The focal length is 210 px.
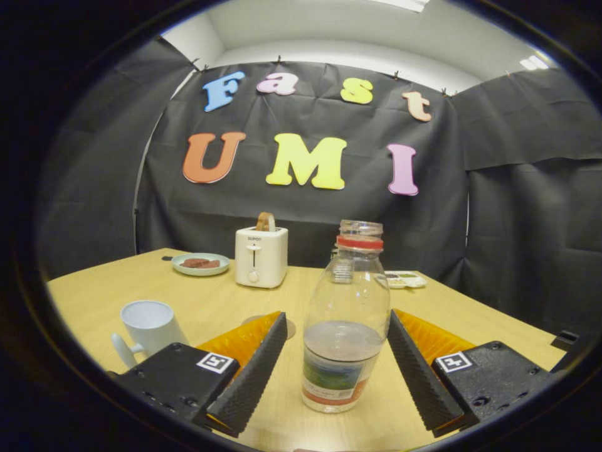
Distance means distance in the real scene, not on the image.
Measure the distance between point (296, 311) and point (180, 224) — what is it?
816 millimetres

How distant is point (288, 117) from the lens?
911 millimetres

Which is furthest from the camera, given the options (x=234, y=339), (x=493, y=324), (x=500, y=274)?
(x=500, y=274)

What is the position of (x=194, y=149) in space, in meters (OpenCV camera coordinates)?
(-0.585, -0.465, 0.924)

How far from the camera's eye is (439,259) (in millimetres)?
849

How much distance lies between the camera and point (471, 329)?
10.01 inches

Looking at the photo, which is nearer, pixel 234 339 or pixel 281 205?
pixel 234 339

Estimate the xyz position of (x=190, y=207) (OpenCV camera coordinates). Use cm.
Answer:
(-54.5, -10.6, 90.7)

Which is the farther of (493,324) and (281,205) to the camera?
(281,205)

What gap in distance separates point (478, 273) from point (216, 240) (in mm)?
1304

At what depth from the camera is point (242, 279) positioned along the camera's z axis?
0.509m

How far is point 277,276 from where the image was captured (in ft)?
1.719

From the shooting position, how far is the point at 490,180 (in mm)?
692

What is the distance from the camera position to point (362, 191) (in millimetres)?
871

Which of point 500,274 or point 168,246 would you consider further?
point 168,246

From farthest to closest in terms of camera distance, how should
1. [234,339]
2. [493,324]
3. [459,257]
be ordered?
[459,257] → [493,324] → [234,339]

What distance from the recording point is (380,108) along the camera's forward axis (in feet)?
2.952

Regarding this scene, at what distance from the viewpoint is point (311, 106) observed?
90.9 centimetres

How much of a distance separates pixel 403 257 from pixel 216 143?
1.132 meters

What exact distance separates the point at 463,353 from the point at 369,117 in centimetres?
115.1

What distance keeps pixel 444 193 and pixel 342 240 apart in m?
1.029

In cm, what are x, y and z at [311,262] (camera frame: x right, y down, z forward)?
(4.5, 17.7, 87.0)
